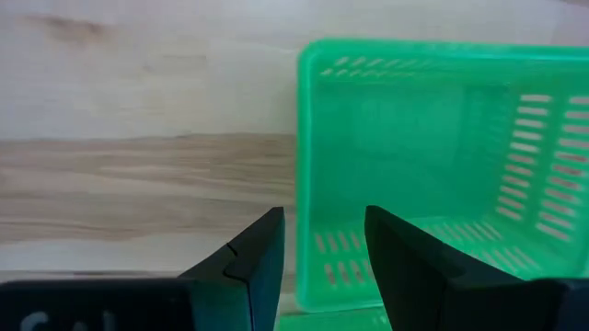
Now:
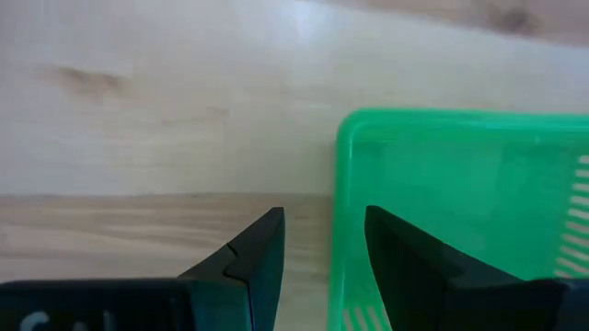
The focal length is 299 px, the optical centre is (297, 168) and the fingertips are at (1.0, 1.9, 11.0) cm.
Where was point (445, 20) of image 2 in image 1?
out of view
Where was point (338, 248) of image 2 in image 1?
[304, 180]
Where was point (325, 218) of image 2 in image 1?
[293, 155]
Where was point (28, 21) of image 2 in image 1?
out of view
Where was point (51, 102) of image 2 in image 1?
[41, 51]
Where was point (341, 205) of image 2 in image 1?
[304, 143]
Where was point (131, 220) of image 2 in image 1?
[125, 161]
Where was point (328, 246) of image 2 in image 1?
[294, 181]
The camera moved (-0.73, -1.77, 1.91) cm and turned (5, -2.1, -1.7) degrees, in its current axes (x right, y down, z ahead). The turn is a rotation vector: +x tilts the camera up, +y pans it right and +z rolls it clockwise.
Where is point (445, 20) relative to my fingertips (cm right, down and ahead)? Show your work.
In image 1: out of view, so can't triangulate
Depth ≈ 13.9 cm
Right of the camera ≈ 7.0 cm
Down from the camera ≈ -7.0 cm
From the fingertips = (right, down, depth) - fingertips = (7.0, -7.0, 13.9) - (1.0, 1.9, 11.0) = (6.0, -8.9, 2.9) cm
Would closing now pinch that exact spot? no
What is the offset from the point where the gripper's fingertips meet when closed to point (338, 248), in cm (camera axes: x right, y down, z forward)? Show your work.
In image 1: (304, 180)
Lens distortion: small
Corrected for the turn = (304, 180) rotated by (-5, 2.1, 1.7) degrees = (314, 207)
Shift in y = 207 - 248 = -41 px
Pixels from centre = 207 - 168 = 39 px
Depth = (focal length · move down - pixels from centre · move ahead) / shift = (299 · (-1.77) - 39 · 1.91) / (-41) = (-529.23 - 74.49) / (-41) = -603.72 / (-41) = 14.7 cm
Right of the camera = (x - centre x) · depth / focal length = (338 - 297) · 14.7 / 299 = 2.0 cm
Down from the camera = (y - centre y) · depth / focal length = (248 - 168) · 14.7 / 299 = 3.9 cm
From the fingertips = (right, down, depth) - fingertips = (2.0, 3.9, 14.7) - (1.0, 1.9, 11.0) = (1.0, 2.0, 3.7) cm
Would closing now pinch that exact spot? no
